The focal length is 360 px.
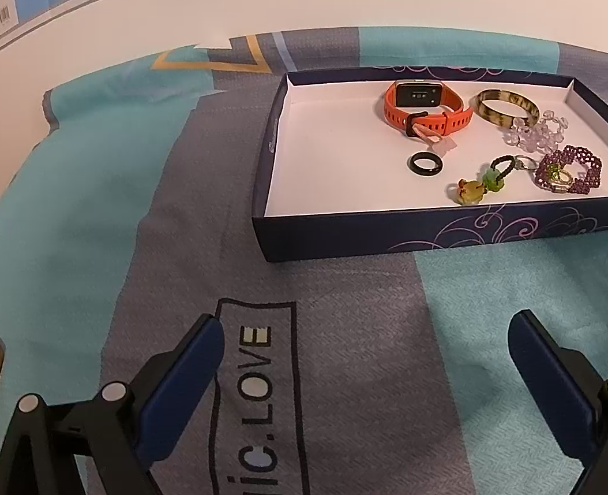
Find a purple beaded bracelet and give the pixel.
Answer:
[569,168]

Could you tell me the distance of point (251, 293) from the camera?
7.00 inches

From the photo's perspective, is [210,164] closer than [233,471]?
No

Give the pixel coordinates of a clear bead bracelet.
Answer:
(537, 131)

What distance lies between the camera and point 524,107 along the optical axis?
0.267 metres

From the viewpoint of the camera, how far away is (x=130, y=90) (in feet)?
1.211

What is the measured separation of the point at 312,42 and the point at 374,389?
0.340 metres

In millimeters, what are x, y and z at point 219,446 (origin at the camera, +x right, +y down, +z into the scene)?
(-38, 82, 128)

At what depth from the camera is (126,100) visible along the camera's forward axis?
37.7 cm

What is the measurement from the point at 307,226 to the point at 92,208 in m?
0.186

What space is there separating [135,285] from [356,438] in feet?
0.467

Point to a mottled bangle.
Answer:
(506,109)

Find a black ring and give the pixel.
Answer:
[427, 162]

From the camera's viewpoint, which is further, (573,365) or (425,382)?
(425,382)

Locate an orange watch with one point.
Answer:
(422,109)

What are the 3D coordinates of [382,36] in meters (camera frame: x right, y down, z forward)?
(0.078, -0.225, 0.325)

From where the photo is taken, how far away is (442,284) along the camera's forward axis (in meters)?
0.167

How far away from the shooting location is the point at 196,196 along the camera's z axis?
23.2cm

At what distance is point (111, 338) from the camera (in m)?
0.167

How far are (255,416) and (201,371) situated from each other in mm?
51

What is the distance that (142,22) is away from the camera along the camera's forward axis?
1.083 ft

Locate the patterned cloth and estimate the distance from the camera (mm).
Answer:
[351,420], 131 mm
